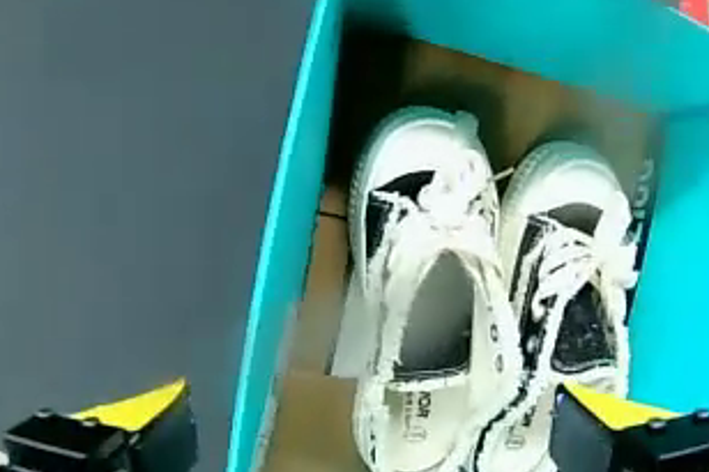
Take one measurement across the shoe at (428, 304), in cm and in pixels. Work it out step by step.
Real span ≈ 7.8 cm
Endpoints: (366, 306), (506, 302)
Span in pixels = √((506 − 366)² + (306 − 302)²) = 140 px
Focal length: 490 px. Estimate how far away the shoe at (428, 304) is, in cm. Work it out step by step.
Distance = focal length × real span ÷ span in pixels = 490 × 7.8 ÷ 140 = 27.3 cm
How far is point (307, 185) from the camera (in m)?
0.244
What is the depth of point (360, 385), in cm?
33.9
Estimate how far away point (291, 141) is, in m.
0.179
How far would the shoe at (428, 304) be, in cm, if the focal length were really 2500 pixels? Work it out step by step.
Distance = focal length × real span ÷ span in pixels = 2500 × 7.8 ÷ 140 = 139.3 cm
